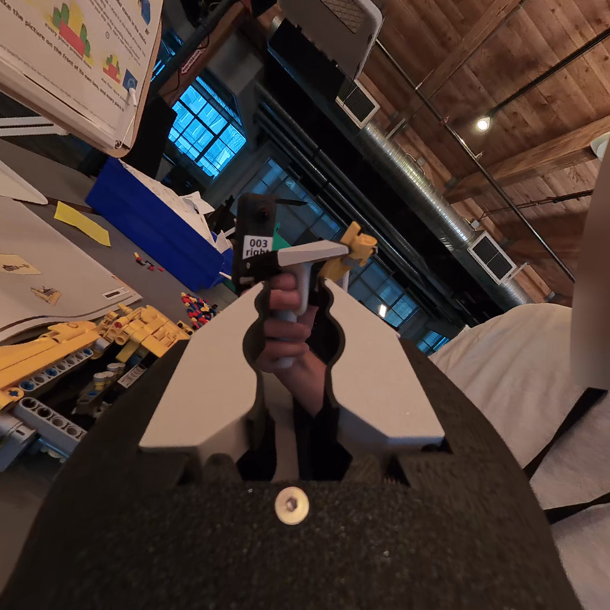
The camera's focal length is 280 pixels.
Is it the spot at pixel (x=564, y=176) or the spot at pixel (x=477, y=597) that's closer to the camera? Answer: spot at pixel (x=477, y=597)
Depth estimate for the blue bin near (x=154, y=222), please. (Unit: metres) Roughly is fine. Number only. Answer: 0.55
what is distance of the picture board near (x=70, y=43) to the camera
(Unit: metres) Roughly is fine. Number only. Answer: 0.30
